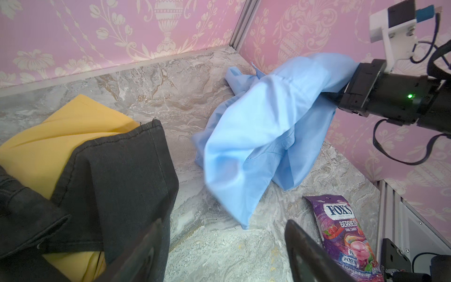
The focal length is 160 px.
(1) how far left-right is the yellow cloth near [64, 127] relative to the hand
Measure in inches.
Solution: Left: 9.4 in
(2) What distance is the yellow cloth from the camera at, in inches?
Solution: 9.4 in
